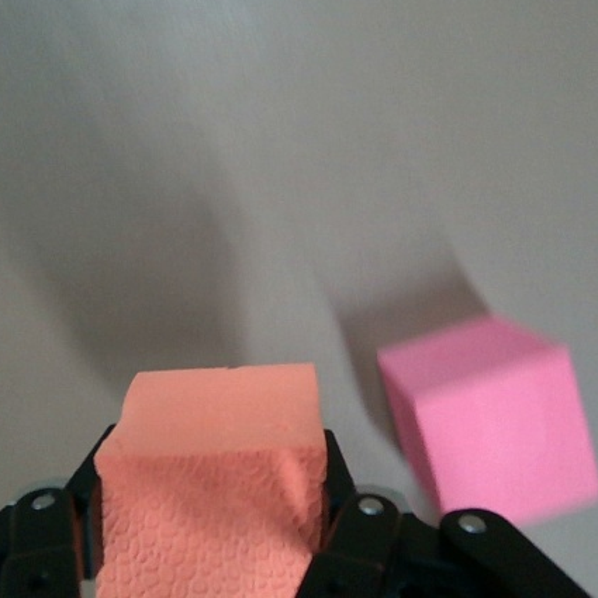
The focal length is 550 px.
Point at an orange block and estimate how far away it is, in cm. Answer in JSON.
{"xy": [211, 463], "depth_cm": 12.5}
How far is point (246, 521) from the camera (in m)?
0.125
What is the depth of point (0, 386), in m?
0.252
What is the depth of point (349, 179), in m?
0.244
